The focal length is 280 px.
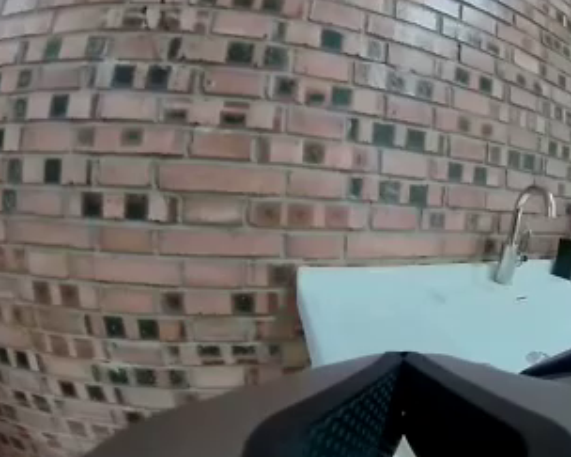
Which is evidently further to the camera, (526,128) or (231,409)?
(526,128)

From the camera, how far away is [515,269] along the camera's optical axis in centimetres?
53.8

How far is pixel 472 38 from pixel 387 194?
47.4 centimetres

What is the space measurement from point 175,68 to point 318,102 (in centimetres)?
28.3

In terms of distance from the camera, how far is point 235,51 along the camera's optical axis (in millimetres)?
518

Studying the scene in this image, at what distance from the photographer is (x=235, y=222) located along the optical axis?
0.57 metres

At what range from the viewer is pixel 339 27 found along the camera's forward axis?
0.51 meters

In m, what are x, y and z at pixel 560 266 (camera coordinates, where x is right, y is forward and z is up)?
(0.767, 0.552, -0.127)

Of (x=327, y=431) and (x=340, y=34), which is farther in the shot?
(x=340, y=34)

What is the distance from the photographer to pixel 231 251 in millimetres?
577

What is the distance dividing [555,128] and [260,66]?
84.5cm

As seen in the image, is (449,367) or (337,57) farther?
(337,57)

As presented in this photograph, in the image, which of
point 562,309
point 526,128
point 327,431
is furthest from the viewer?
point 526,128

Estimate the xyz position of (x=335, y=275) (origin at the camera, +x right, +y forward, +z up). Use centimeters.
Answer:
(9.6, 56.7, -9.5)

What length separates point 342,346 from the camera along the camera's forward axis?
36.4cm

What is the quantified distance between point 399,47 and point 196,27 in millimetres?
422

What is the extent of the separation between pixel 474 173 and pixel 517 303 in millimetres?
333

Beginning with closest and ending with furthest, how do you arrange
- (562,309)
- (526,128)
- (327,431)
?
(327,431)
(562,309)
(526,128)

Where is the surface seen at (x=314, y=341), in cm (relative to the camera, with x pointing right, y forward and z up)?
(3.4, 38.6, -15.5)

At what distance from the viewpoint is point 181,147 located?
21.45 inches

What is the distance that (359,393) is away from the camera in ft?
0.25

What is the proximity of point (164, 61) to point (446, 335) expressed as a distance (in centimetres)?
70.1

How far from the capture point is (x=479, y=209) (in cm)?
58.6
